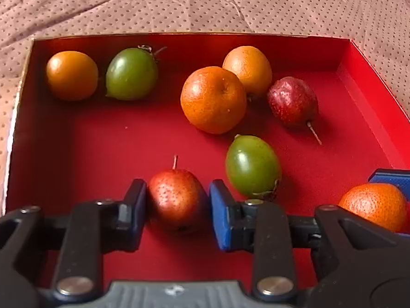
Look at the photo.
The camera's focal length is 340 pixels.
To grasp the speckled red fruit seen at (176,200), the gripper must open about 0.9in.
Of the red tray seen at (383,95) and the speckled red fruit seen at (176,200), the more distant from the viewpoint is the red tray.
The image puts the orange fruit seen at (72,75) at a depth of 7.6in.
